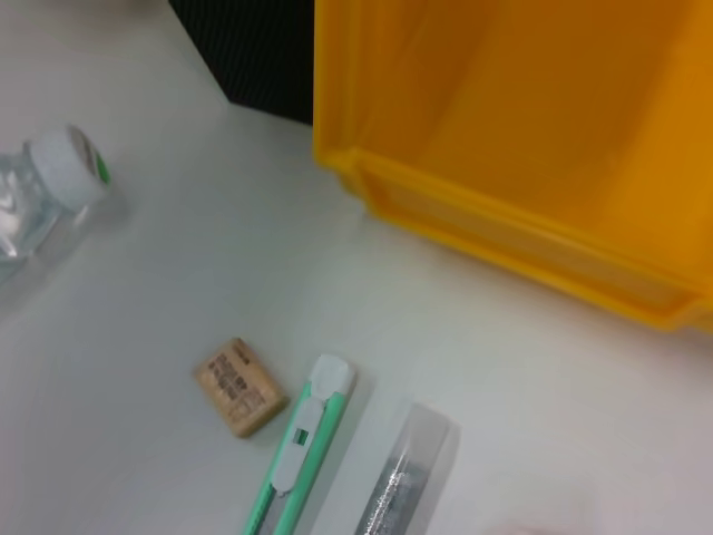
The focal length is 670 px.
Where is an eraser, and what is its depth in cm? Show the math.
Location: (240, 386)
Opposite edges: (213, 354), (266, 422)
Span in pixels = sqrt((266 - 213)^2 + (422 - 354)^2) = 86 px
Physical span: about 3.2 cm
Distance = focal length * physical span / span in pixels = 670 * 3.2 / 86 = 24.9 cm
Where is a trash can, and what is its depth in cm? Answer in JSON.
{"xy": [501, 146], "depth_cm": 27.2}
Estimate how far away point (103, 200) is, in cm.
29.8
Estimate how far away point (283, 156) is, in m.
0.29
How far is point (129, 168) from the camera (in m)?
0.30
